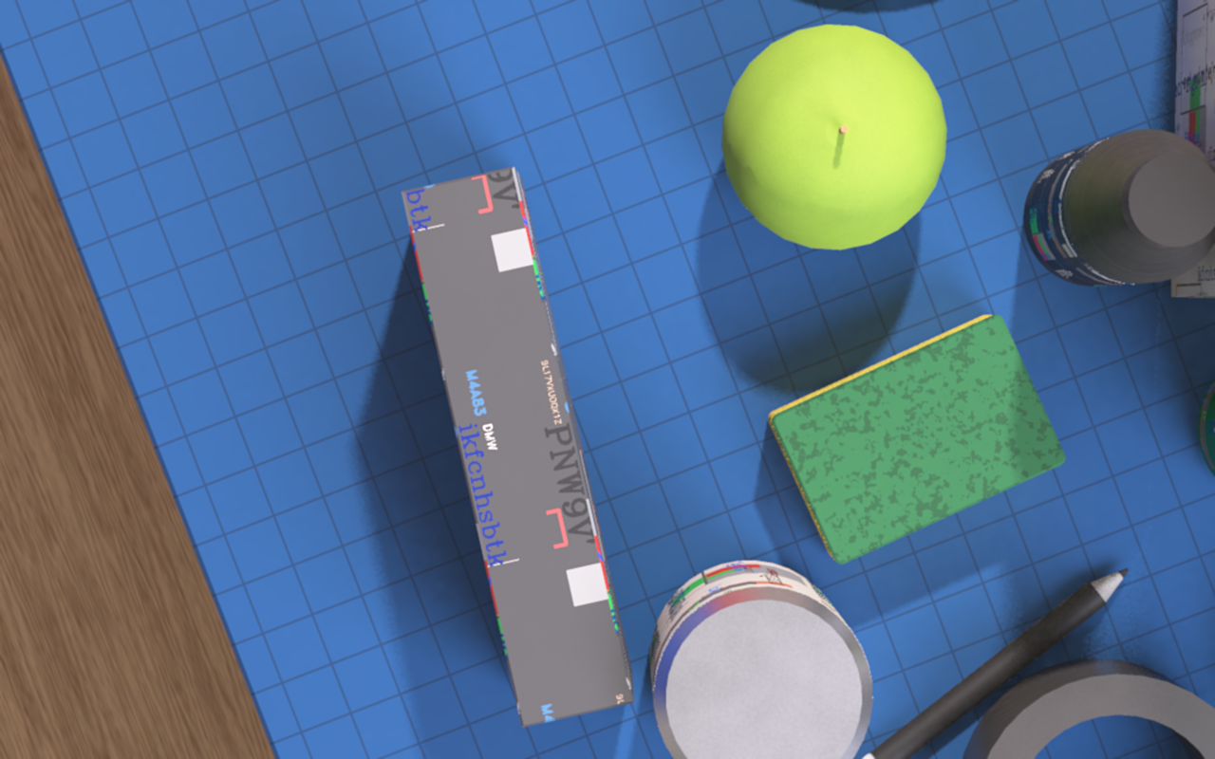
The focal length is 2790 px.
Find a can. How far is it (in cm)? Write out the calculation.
Location: (757, 669)
Edge pixels: (650, 659), (866, 659)
Apparent size = 866 - 650 = 216 px
Actual size ≈ 7.3 cm
Depth = focal length * actual size / apparent size = 2790 * 7.3 / 216 = 94.3 cm
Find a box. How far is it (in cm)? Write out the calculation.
Location: (520, 446)
Edge pixels: (460, 178), (580, 713)
Apparent size = sqrt((580 - 460)^2 + (713 - 178)^2) = 548 px
Actual size ≈ 18.8 cm
Depth = focal length * actual size / apparent size = 2790 * 18.8 / 548 = 95.7 cm
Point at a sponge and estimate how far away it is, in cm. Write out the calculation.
Location: (916, 437)
Edge pixels: (800, 491), (1033, 384)
Apparent size = sqrt((1033 - 800)^2 + (491 - 384)^2) = 256 px
Actual size ≈ 9.3 cm
Depth = focal length * actual size / apparent size = 2790 * 9.3 / 256 = 101.4 cm
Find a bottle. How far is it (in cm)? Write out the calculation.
Location: (1123, 210)
Edge pixels: (1115, 135), (1124, 284)
Apparent size = sqrt((1124 - 1115)^2 + (284 - 135)^2) = 149 px
Actual size ≈ 5.0 cm
Depth = focal length * actual size / apparent size = 2790 * 5.0 / 149 = 93.6 cm
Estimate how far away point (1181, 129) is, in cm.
103.1
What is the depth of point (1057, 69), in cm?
104.3
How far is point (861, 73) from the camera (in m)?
0.97
